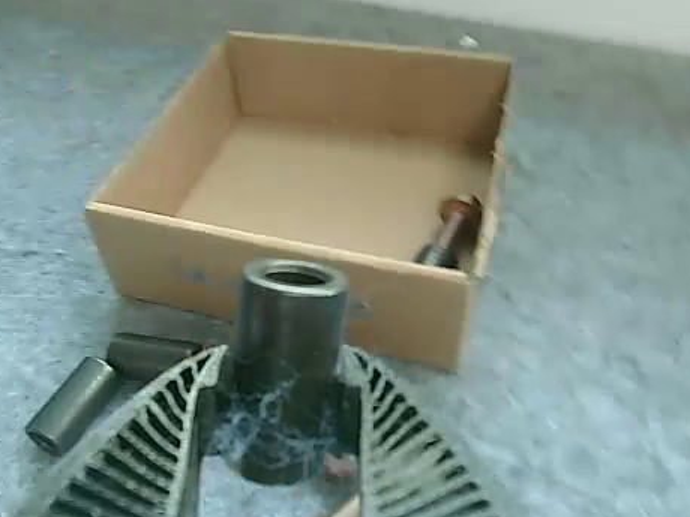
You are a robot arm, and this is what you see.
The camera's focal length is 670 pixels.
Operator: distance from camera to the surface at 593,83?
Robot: 39.7 centimetres
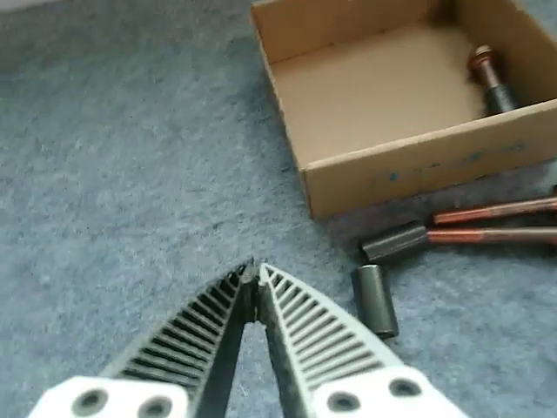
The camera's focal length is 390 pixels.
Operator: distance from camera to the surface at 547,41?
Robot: 21.6 centimetres
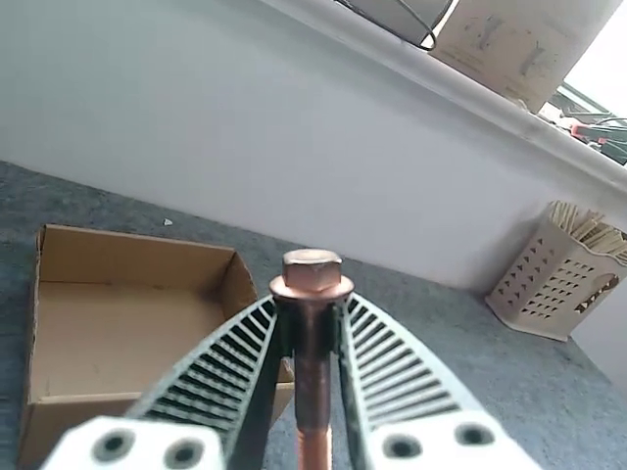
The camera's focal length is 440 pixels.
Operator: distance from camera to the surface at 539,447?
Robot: 44.5 centimetres
